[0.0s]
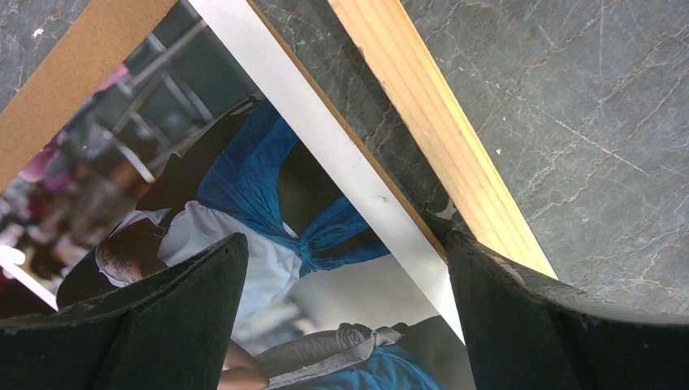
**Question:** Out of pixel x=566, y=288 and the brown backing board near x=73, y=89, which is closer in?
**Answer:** pixel x=566, y=288

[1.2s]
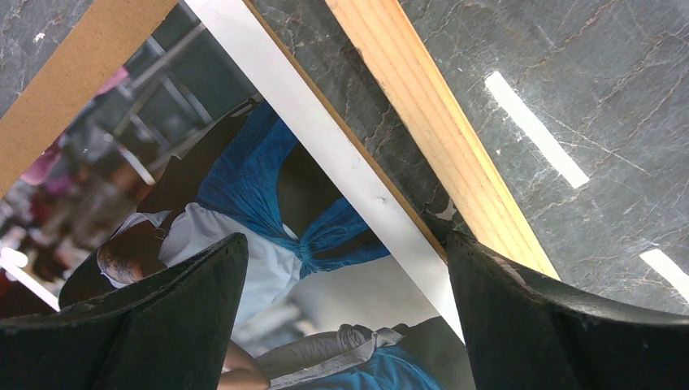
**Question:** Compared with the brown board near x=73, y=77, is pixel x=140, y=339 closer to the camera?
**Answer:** yes

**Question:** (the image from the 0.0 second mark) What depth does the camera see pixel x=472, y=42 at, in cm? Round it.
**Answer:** 12

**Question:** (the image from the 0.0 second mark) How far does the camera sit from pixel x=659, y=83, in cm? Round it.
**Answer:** 12

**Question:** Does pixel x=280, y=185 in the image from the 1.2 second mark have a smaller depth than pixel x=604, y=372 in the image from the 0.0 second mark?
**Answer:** no

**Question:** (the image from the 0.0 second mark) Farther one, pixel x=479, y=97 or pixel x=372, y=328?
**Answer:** pixel x=372, y=328

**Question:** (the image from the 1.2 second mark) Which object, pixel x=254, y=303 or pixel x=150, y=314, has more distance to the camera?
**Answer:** pixel x=254, y=303

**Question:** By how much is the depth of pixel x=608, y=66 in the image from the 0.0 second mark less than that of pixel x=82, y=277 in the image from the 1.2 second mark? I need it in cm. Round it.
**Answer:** 4

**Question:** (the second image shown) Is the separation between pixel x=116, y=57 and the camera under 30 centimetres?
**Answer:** yes

